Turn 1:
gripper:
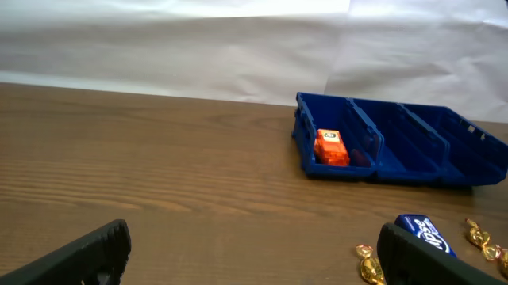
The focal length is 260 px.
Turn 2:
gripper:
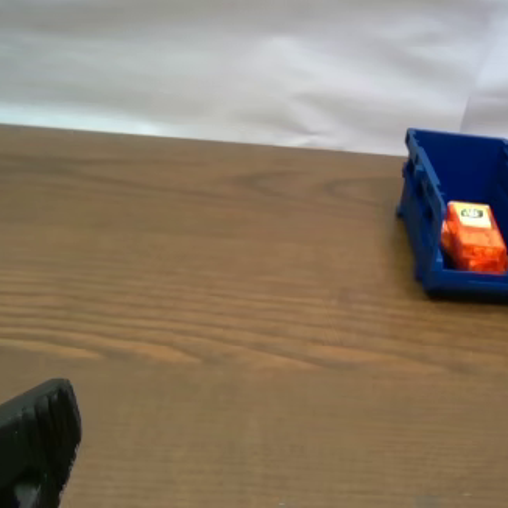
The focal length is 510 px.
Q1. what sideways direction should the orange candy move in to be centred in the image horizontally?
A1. left

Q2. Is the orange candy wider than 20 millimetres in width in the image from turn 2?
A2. yes

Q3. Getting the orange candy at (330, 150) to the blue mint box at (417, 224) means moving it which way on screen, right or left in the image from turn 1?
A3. right

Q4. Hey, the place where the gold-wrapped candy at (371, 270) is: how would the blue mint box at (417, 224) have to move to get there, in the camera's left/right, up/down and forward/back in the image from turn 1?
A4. left: 72 millimetres, then down: 36 millimetres, then back: 37 millimetres

